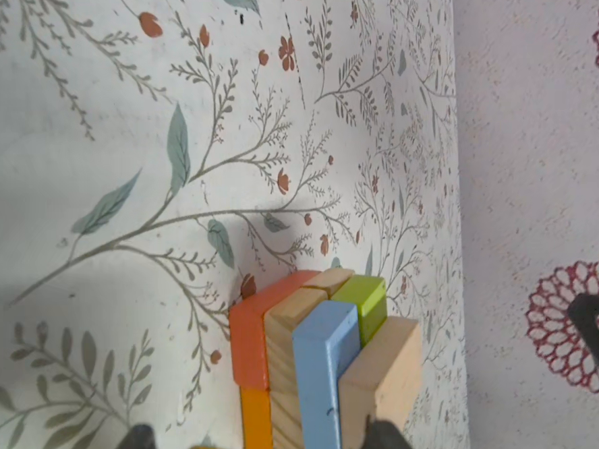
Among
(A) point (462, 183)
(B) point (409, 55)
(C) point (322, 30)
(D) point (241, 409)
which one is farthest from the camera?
(A) point (462, 183)

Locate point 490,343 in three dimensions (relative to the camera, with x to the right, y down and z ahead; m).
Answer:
(0.285, 0.167, 0.727)

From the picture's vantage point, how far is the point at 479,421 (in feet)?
2.450

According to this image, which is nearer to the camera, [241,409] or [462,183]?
[241,409]

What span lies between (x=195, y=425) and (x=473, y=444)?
70.8cm

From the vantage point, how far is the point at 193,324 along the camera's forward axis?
0.537ft

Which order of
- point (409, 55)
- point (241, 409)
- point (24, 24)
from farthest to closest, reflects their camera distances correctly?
point (409, 55) → point (241, 409) → point (24, 24)

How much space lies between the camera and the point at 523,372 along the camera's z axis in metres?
0.712

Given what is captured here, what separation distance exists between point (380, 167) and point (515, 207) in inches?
16.81

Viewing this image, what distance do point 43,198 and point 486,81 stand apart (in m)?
0.697

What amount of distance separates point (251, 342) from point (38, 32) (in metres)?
0.123

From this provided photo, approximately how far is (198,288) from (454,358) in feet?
1.679

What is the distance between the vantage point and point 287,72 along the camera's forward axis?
221 mm

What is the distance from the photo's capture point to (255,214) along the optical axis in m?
0.199

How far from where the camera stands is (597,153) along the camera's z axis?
639mm

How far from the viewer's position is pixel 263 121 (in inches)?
8.00

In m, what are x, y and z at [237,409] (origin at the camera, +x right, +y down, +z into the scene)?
(-0.026, 0.070, 0.189)

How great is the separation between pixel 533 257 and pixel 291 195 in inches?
22.68

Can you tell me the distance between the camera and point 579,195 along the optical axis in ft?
2.148

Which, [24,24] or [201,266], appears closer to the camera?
[24,24]

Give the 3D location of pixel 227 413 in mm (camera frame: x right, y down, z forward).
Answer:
(-29, 69, 183)

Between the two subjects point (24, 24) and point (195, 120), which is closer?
point (24, 24)

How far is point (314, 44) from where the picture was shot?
0.248 meters
